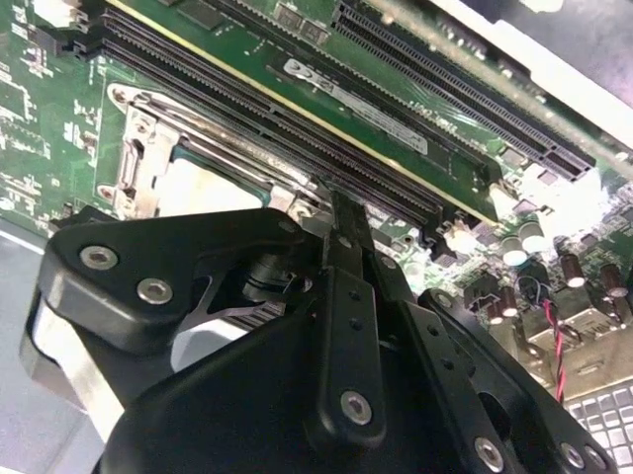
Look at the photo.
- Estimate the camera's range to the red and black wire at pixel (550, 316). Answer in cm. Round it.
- around 15 cm
